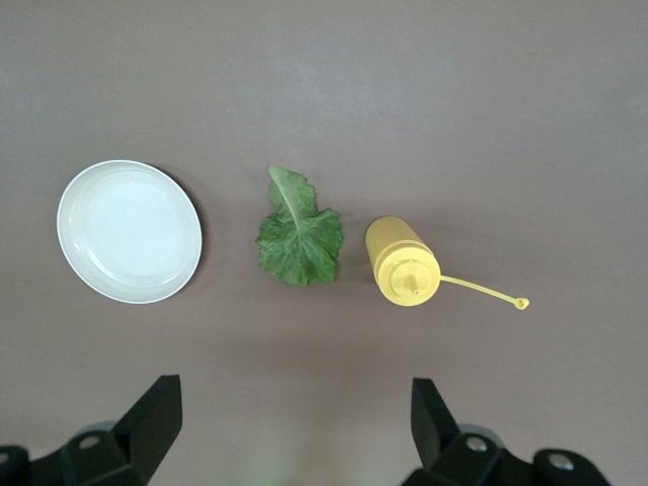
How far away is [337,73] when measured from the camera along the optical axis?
49.0 cm

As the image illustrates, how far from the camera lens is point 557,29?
469 mm

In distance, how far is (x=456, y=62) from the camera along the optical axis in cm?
48.2

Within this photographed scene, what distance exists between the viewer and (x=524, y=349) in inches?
22.56

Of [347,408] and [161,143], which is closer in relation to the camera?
[161,143]

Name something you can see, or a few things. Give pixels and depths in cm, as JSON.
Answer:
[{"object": "yellow squeeze bottle", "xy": [402, 261], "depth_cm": 37.5}, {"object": "cream-white plate", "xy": [128, 231], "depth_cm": 54.7}, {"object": "green lettuce leaf", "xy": [299, 231], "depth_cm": 52.6}]

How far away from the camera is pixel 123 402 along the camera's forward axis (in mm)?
620

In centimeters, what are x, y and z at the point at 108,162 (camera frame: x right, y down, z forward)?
(-28.3, -10.7, 50.6)

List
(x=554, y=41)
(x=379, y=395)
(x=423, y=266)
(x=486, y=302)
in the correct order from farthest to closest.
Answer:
(x=379, y=395) → (x=486, y=302) → (x=554, y=41) → (x=423, y=266)

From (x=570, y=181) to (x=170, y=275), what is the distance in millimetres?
560

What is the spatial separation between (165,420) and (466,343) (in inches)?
20.39

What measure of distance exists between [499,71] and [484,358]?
39.7 cm

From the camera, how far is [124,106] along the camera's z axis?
1.672 ft

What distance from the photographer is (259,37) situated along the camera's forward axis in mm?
484

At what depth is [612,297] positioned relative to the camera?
549 millimetres

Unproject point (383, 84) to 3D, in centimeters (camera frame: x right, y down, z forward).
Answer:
(7.1, -20.1, 49.2)

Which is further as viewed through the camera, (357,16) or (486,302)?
(486,302)

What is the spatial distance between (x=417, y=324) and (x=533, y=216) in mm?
217
